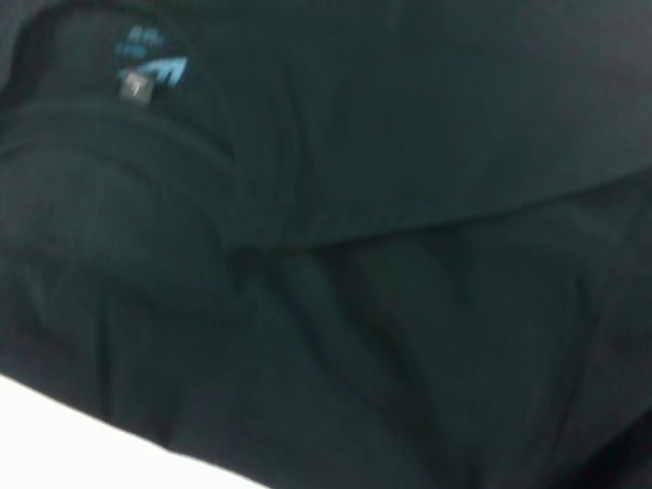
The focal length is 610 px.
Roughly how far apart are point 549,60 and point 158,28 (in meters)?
0.188

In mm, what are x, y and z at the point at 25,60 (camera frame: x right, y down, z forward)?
(-160, -97, 326)

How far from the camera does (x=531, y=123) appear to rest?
0.828 feet

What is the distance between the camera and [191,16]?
1.011 ft

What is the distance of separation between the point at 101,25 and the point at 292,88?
0.114m

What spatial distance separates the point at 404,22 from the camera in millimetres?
275

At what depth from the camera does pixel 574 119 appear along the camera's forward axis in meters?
0.249

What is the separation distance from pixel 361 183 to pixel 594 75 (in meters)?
0.102

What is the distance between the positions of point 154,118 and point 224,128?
0.036 meters

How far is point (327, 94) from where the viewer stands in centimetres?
28.0

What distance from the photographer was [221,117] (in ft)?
0.963

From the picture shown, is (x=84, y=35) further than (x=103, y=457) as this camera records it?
Yes

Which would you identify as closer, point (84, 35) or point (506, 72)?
point (506, 72)

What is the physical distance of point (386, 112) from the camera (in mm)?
271

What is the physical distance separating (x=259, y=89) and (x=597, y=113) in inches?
5.81

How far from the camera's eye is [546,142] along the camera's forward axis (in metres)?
0.251

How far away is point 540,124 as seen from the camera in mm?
252

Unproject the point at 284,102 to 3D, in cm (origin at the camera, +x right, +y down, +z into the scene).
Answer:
(-2.2, -6.6, 28.5)

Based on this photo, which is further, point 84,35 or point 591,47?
point 84,35

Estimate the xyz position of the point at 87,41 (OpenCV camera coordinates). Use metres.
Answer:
(-0.127, -0.106, 0.322)
